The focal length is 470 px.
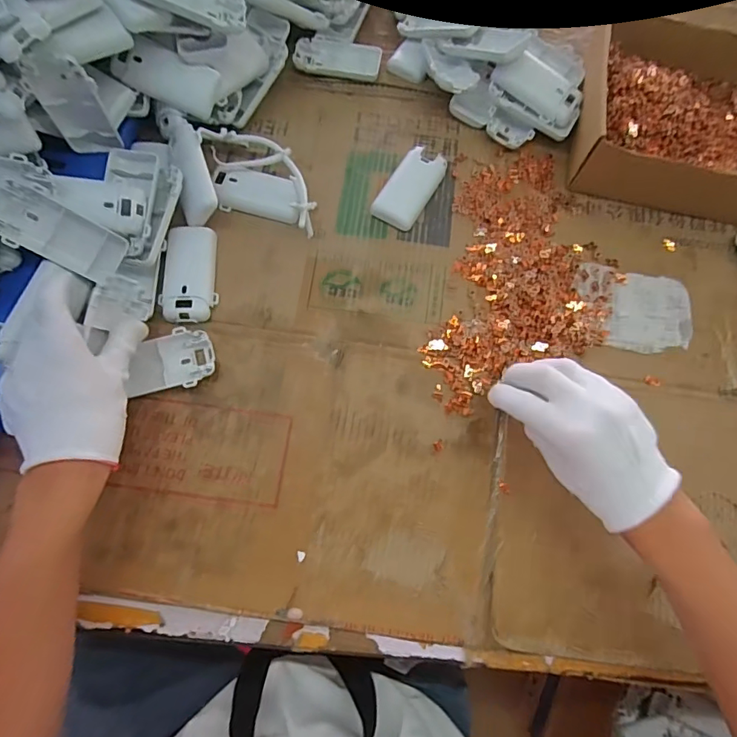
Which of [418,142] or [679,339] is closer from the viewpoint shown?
[679,339]

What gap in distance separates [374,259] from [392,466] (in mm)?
196

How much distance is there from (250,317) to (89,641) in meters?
0.347

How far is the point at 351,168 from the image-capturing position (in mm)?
477

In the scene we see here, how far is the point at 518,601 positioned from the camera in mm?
372

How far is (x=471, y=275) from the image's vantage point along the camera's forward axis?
0.447 meters

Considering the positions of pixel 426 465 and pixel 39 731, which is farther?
pixel 426 465

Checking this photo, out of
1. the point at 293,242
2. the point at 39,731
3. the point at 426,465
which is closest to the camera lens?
the point at 39,731

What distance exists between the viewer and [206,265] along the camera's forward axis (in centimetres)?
43.0

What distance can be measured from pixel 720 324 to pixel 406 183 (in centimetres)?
33.1

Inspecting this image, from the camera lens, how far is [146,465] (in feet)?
1.283

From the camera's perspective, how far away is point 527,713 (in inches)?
26.36

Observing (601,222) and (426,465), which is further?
(601,222)

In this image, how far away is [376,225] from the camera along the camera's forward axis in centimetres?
45.9

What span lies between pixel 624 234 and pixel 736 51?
23.7 centimetres

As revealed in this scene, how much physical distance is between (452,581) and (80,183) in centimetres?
45.2

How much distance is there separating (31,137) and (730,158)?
650 millimetres

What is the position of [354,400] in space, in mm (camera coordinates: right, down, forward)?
(-12, 28, 414)

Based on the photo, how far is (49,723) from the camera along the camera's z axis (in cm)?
29.3

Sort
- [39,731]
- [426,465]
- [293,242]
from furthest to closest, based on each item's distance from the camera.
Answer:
1. [293,242]
2. [426,465]
3. [39,731]

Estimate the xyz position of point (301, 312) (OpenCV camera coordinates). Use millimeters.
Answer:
(-62, -52, 434)

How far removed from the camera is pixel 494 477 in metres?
0.398

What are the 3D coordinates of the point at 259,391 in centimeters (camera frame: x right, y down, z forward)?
(-9.7, 2.0, 41.4)
